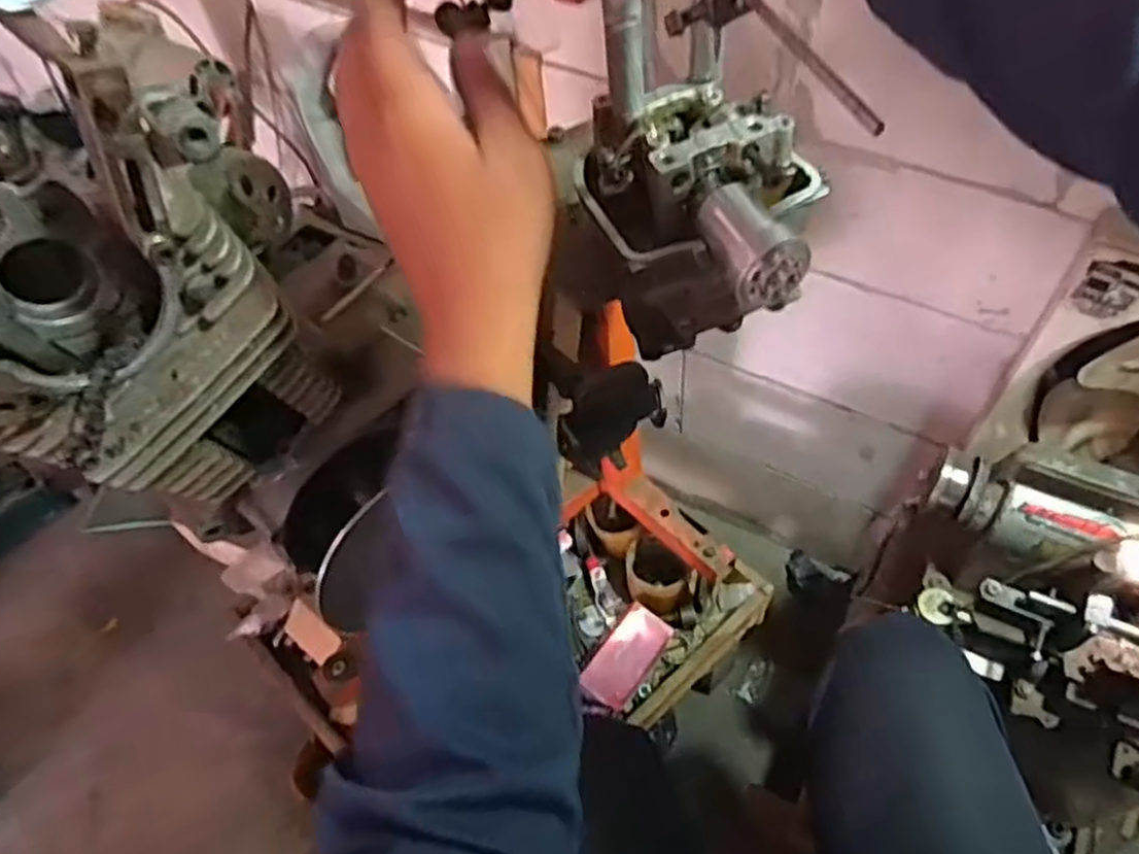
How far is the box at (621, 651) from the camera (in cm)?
91.0
